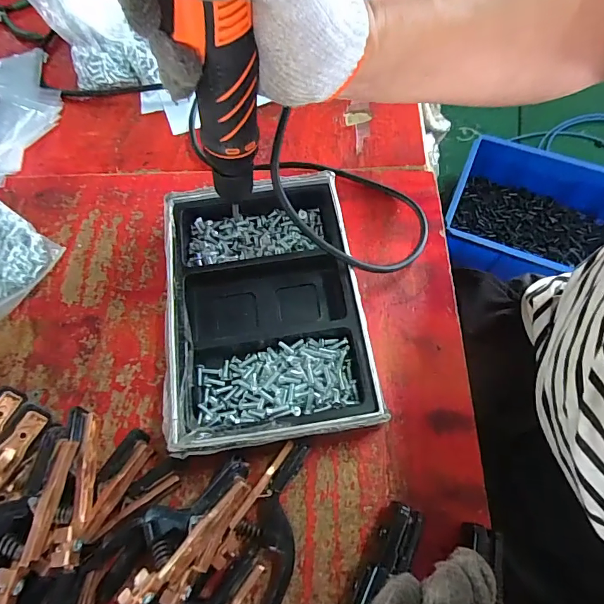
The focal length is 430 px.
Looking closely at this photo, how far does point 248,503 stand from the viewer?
0.980 ft

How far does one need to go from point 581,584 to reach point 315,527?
0.23 m

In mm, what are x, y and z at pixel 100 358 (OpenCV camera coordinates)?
(-172, 48, 364)

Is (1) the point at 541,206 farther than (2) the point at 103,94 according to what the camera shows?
Yes

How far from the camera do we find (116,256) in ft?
1.33

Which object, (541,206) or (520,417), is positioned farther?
(541,206)

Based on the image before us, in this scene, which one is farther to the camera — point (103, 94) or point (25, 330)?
point (103, 94)

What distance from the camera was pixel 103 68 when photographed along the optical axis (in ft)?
1.59

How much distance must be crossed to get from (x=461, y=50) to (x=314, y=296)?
0.682 ft

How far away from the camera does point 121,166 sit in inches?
18.07

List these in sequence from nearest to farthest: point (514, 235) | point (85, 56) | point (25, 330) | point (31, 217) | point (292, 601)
point (292, 601)
point (25, 330)
point (31, 217)
point (85, 56)
point (514, 235)

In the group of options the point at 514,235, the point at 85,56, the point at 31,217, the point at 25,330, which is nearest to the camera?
the point at 25,330

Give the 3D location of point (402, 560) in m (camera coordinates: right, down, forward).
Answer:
(0.064, 0.165, 0.272)

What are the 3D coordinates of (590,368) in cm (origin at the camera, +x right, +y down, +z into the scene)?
(19.3, 4.5, 28.4)

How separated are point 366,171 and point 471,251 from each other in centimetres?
76.3

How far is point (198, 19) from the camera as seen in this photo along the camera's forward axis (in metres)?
0.22

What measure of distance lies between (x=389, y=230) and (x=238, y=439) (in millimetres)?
241

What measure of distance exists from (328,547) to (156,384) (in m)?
0.18

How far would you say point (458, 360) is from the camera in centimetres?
36.0

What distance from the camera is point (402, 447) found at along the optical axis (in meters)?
0.33

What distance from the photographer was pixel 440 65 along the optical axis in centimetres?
27.7

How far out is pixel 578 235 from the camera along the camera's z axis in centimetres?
121.1

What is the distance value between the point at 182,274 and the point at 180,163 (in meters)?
0.17
